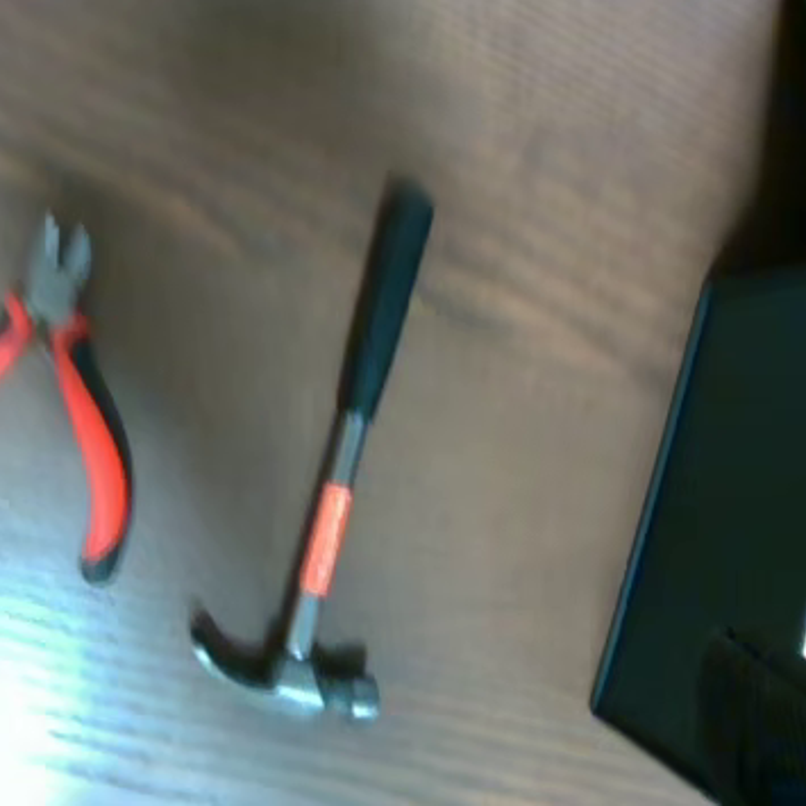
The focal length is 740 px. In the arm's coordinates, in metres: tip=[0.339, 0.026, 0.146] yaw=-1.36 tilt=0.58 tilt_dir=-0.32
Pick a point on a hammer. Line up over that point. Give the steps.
Hammer: pixel (303, 679)
Going straight down, the gripper lands at: (190, 514)
Offset right in the image ~ 0.036 m
Offset up in the image ~ -0.054 m
Image right, in the arm's axes = (cos(yaw), sin(yaw)) = (cos(-1.36), sin(-1.36)) = (0.209, -0.978)
Image up, in the arm's axes = (-sin(yaw), cos(yaw)) = (0.978, 0.209)
Move = offset right * image right + offset up * image up = 0.036 * (0.209, -0.978) + (-0.054) * (0.978, 0.209) = (-0.045, -0.046) m
Target = tip + move = (0.339, 0.026) + (-0.045, -0.046) = (0.294, -0.020) m
Distance to move = sqrt((-0.045)**2 + (-0.046)**2) = 0.064 m
Lined up to begin with (within 0.02 m)? 0.064 >= 0.02, so no
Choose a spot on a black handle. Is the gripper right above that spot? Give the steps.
Black handle: pixel (405, 219)
Going straight down, the gripper lands at: (190, 514)
Offset right in the image ~ 0.070 m
Offset up in the image ~ 0.102 m
Image right, in the arm's axes = (cos(yaw), sin(yaw)) = (cos(-1.36), sin(-1.36)) = (0.209, -0.978)
Image up, in the arm's axes = (-sin(yaw), cos(yaw)) = (0.978, 0.209)
Move = offset right * image right + offset up * image up = 0.070 * (0.209, -0.978) + 0.102 * (0.978, 0.209) = (0.114, -0.047) m
Target = tip + move = (0.339, 0.026) + (0.114, -0.047) = (0.453, -0.021) m
Distance to move = sqrt(0.114**2 + (-0.047)**2) = 0.123 m
Lined up (within 0.02 m)? 0.123 >= 0.02, so no
